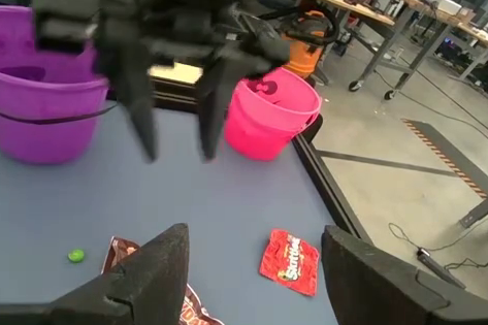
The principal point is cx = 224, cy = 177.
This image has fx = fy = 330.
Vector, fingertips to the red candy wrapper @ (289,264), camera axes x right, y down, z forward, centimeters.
(6.8, 8.9, 30.9)
